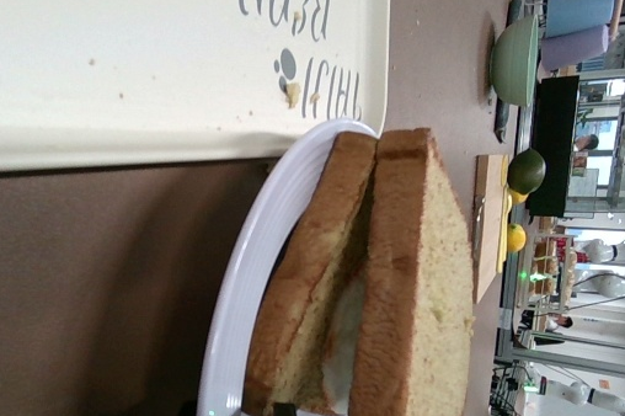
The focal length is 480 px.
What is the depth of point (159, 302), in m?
0.161
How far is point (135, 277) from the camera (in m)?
0.151
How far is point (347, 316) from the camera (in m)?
0.194
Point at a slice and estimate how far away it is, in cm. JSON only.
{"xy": [409, 387], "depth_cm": 15.4}
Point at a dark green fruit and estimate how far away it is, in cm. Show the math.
Position in the image: (527, 169)
Opposite edges: (511, 161), (541, 181)
Size in the image = √((541 − 511)² + (181 − 161)²) = 36 px
Physical size ≈ 6.5 cm
Distance from the camera = focal length × physical size ÷ size in the image = 480 × 6.5 ÷ 36 = 86.7 cm
